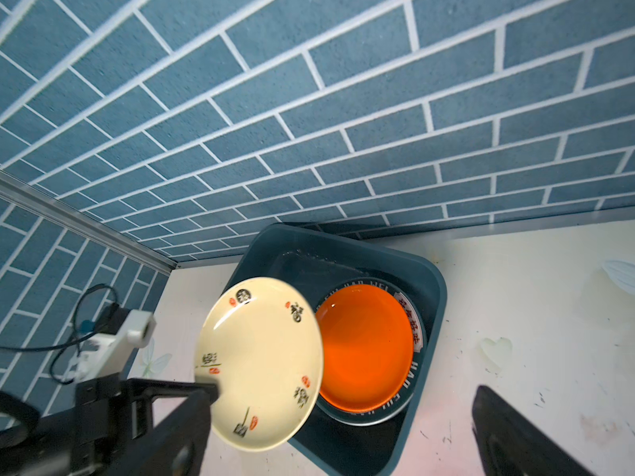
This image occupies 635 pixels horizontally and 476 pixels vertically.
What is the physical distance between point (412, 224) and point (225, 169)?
301 mm

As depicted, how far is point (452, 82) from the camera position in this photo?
243mm

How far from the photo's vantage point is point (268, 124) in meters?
0.322

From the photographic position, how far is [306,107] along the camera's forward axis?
29.4cm

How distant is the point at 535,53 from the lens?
0.697 ft

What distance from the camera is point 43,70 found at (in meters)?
0.320

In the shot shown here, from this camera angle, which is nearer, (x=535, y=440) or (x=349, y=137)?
(x=535, y=440)

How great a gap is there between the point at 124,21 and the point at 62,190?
41.3 centimetres

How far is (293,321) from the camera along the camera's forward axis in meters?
0.277

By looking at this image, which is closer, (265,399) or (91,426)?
(91,426)

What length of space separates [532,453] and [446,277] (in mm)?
346

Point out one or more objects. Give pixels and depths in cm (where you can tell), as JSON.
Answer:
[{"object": "plastic bin", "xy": [431, 321]}, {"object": "dark teal bin", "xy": [430, 288], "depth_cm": 33.8}]

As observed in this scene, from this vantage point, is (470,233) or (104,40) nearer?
(104,40)

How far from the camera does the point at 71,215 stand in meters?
0.589

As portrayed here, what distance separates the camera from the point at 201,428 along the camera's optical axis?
91 mm

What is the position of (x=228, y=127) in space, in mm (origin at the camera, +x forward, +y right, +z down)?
(336, -106, -125)

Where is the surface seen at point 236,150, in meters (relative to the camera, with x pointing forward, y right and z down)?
(0.365, -0.105, -0.107)

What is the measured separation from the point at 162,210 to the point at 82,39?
291 millimetres
